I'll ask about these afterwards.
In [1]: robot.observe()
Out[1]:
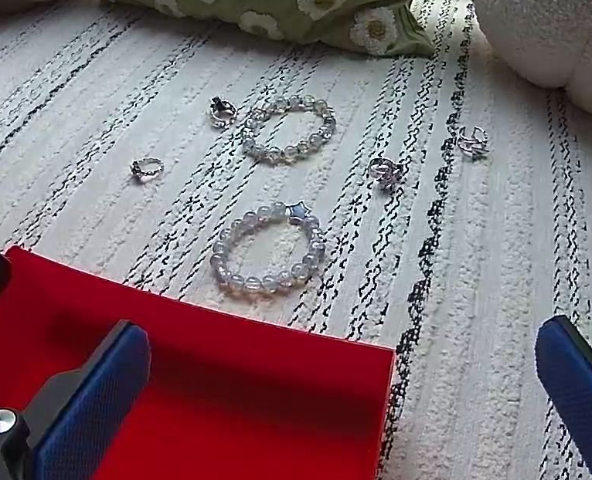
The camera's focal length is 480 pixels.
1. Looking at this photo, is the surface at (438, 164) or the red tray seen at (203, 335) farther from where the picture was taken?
The surface at (438, 164).
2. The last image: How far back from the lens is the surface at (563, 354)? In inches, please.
3.7 inches.
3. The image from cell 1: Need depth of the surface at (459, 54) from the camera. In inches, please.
16.9 inches.
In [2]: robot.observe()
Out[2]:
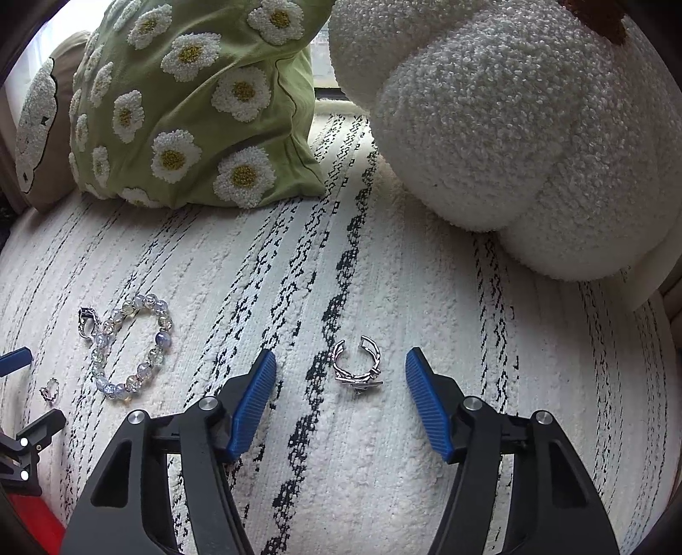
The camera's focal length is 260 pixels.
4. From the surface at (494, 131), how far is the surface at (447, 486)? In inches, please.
6.5 inches.
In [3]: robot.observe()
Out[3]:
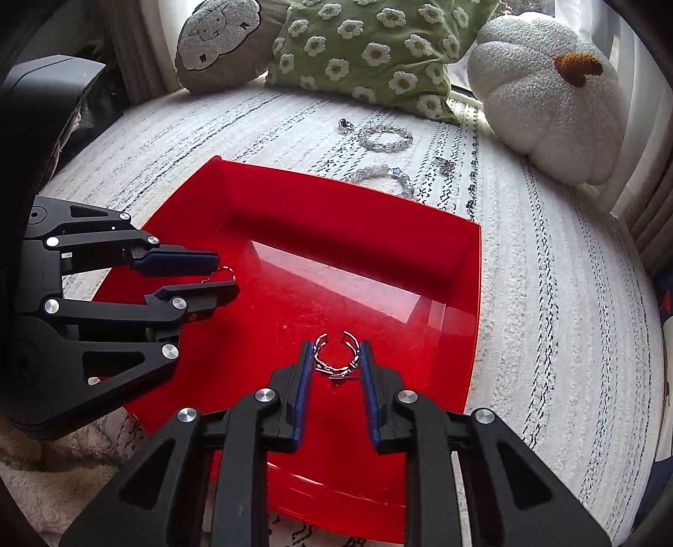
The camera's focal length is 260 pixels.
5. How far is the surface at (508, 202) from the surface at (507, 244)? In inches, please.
3.0 inches.
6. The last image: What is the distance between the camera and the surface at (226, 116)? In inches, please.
14.1 inches.
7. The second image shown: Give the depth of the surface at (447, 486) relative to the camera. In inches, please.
3.5 inches.
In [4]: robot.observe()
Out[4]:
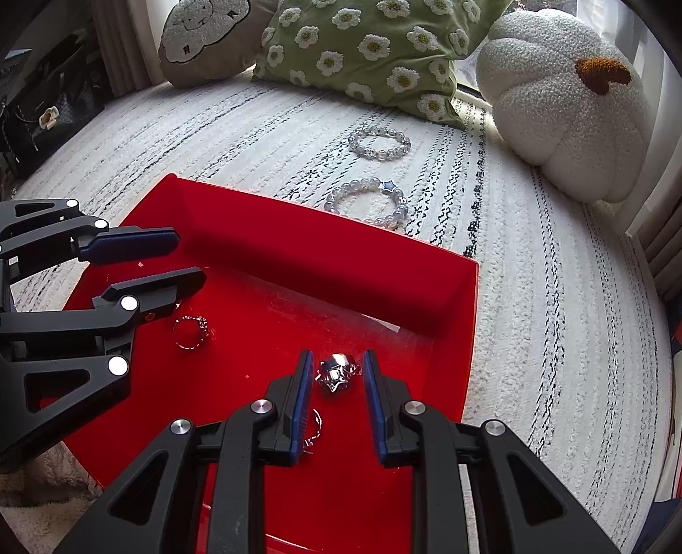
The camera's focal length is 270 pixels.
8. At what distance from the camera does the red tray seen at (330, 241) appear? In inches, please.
6.1 inches.
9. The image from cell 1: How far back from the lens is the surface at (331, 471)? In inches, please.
8.4 inches.
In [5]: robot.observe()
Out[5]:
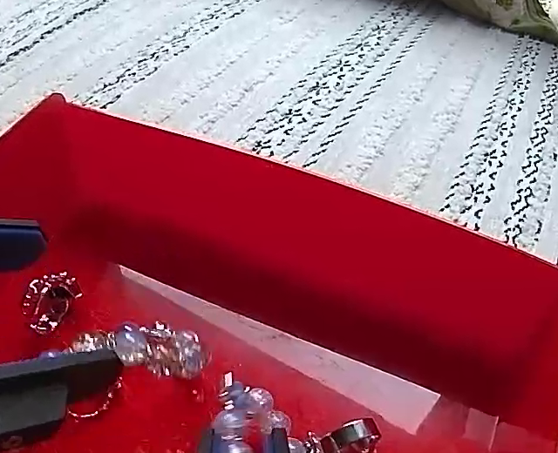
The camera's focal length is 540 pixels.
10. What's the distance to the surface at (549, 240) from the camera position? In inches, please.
9.5 inches.
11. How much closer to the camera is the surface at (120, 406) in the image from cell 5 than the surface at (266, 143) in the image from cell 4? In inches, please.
4.1 inches.
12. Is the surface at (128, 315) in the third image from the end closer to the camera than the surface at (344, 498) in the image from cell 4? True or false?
True.
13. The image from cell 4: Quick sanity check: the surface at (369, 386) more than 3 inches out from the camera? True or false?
True.
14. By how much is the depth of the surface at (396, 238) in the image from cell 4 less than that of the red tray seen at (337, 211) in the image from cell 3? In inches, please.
1.7 inches.
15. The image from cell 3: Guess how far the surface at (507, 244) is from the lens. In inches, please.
8.3 inches.
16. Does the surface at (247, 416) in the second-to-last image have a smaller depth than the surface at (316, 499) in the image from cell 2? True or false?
True.
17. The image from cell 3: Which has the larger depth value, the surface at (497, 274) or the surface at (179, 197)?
The surface at (497, 274).
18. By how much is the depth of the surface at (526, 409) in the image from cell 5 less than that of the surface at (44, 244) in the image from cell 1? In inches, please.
5.8 inches.
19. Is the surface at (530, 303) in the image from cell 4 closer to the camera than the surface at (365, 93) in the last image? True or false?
True.
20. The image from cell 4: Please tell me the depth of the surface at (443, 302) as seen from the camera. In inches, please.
6.1 inches.
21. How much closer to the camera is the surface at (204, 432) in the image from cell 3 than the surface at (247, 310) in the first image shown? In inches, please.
8.3 inches.
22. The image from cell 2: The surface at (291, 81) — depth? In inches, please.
7.5 inches.
